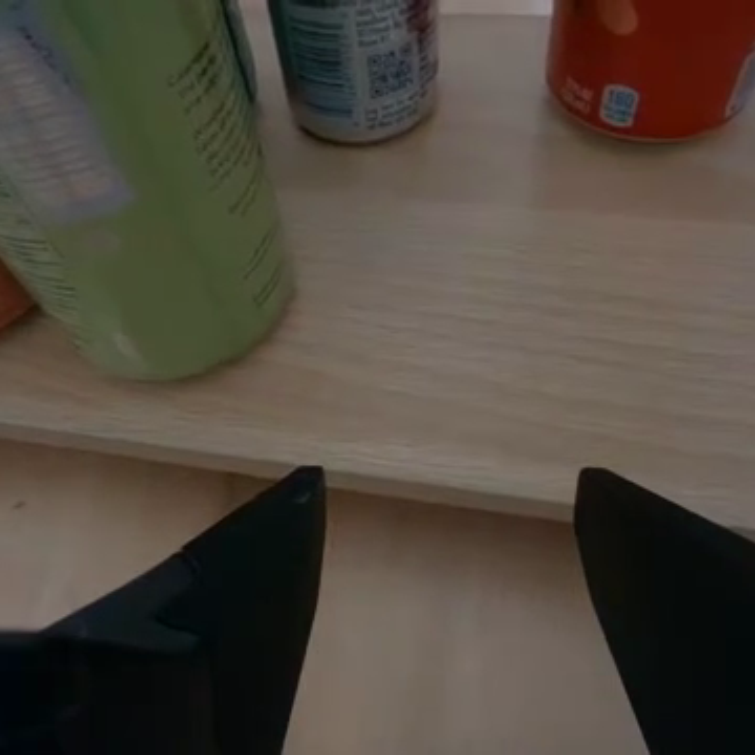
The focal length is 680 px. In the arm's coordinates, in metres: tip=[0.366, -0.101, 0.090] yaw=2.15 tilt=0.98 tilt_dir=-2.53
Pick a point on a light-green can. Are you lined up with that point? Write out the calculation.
Light-green can: pixel (120, 189)
Where the gripper would land, going straight down: (450, 645)
Offset right in the picture ≈ -0.062 m
Offset up in the picture ≈ 0.059 m
Picture right, in the arm's axes = (cos(yaw), sin(yaw)) = (cos(2.15), sin(2.15)) = (-0.547, 0.837)
Picture up, in the arm's axes = (-sin(yaw), cos(yaw)) = (-0.837, -0.547)
Move = offset right × picture right + offset up × picture up = -0.062 × (-0.547, 0.837) + 0.059 × (-0.837, -0.547) = (-0.015, -0.084) m
Goal = tip + move = (0.366, -0.101) + (-0.015, -0.084) = (0.351, -0.185) m
Distance to move = √((-0.015)² + (-0.084)²) = 0.085 m
Lined up (within 0.02 m)? 0.085 ≥ 0.02, so no
